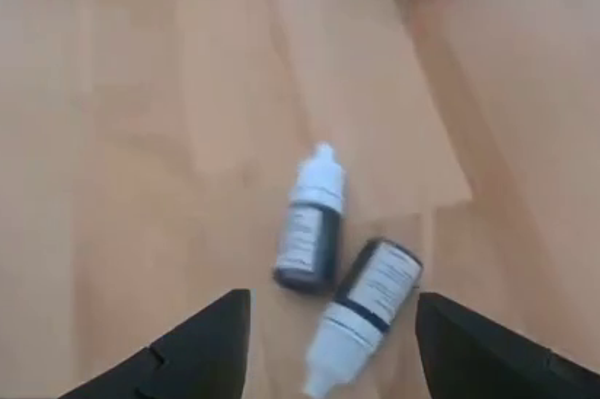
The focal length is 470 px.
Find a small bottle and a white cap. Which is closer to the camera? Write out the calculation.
Small bottle: at (379, 283), depth ≈ 13.5 cm
White cap: at (321, 179), depth ≈ 15.6 cm
Comparison: 13.5 < 15.6
Answer: small bottle
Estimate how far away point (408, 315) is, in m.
0.15
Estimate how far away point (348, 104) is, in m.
0.18
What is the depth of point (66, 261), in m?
0.17
